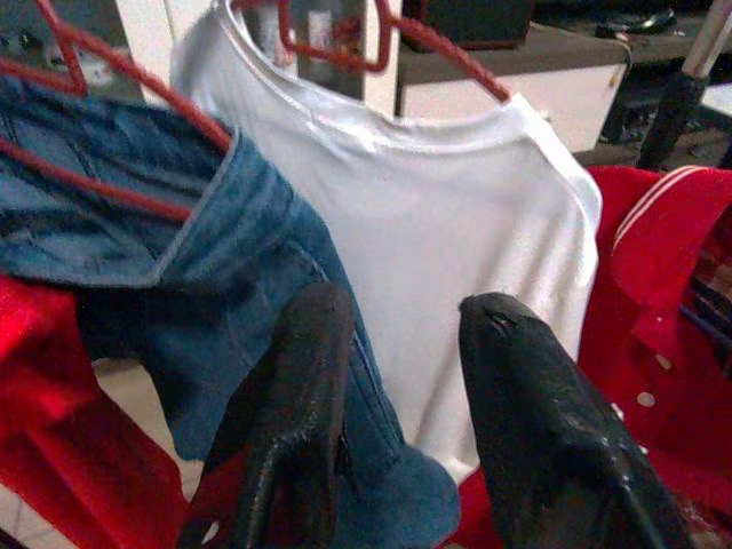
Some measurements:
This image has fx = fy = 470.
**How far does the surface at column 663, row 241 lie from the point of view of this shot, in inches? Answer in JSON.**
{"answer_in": 12.0}

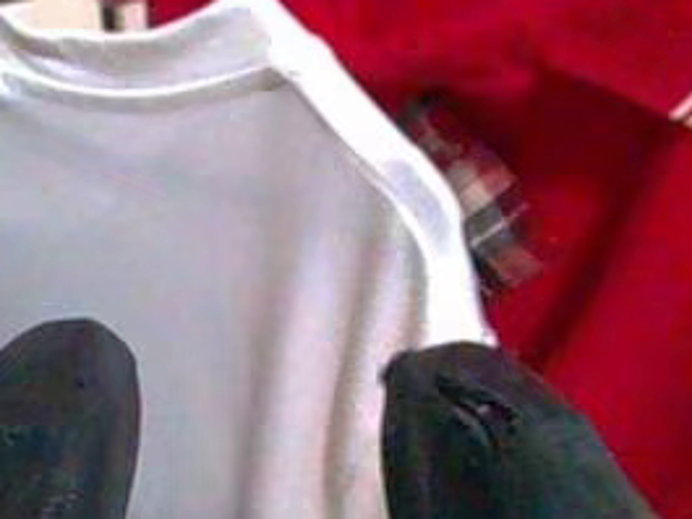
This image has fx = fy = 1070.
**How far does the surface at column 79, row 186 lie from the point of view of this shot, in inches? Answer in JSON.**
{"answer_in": 11.7}

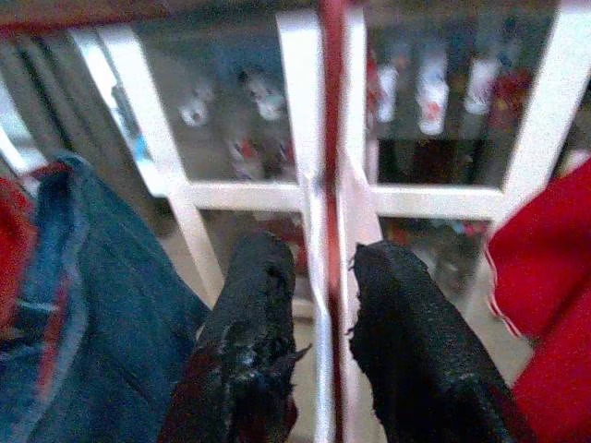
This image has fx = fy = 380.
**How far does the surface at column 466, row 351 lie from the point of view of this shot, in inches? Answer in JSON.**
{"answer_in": 2.4}

